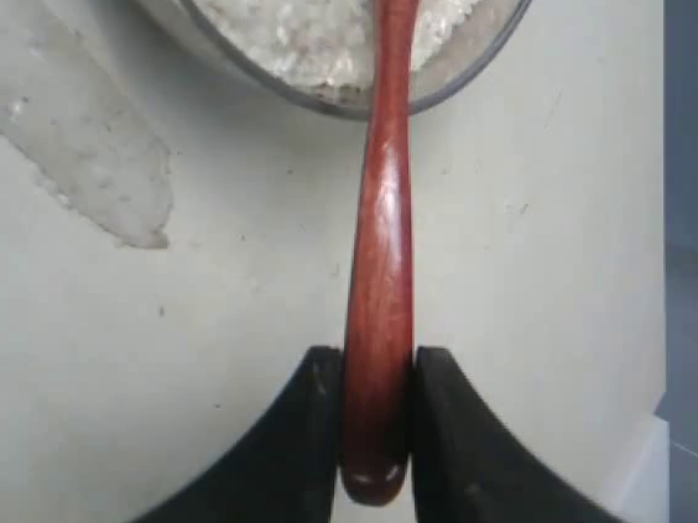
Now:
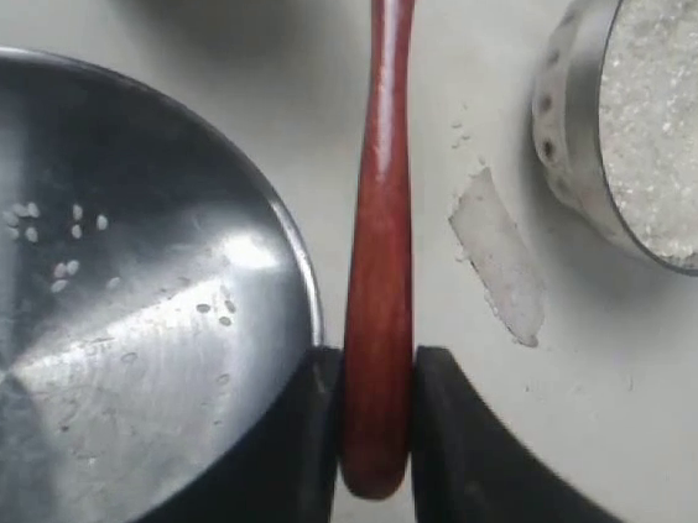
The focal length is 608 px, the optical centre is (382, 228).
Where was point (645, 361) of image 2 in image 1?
[353, 233]
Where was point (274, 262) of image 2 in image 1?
out of view
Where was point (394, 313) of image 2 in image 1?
moved
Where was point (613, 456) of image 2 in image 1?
hidden
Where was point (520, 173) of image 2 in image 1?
out of view
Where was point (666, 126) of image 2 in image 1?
out of view
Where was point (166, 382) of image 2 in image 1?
out of view
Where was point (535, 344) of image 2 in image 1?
[163, 243]
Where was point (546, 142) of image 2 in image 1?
out of view
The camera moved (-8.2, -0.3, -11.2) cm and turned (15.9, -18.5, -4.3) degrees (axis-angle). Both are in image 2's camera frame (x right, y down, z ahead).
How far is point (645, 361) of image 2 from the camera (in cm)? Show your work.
Same point in image 1: (353, 233)
Lens distortion: small
With the camera's turn undone = (353, 233) rotated by (-15.9, 18.5, 4.3) degrees = (551, 417)
Disparity in x = 551 - 645 = -94 px
Pixels from centre = 551 - 382 = 169 px
Depth = (focal length * move right - pixels from centre * move ahead) / disparity = (608 * (-8.2) - 169 * (-11.2)) / (-94) = (-4985.6 - (-1892.8)) / (-94) = -3092.8 / (-94) = 32.9 cm
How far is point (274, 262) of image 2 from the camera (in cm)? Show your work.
Same point in image 1: out of view, so can't triangulate
Depth: about 22.4 cm
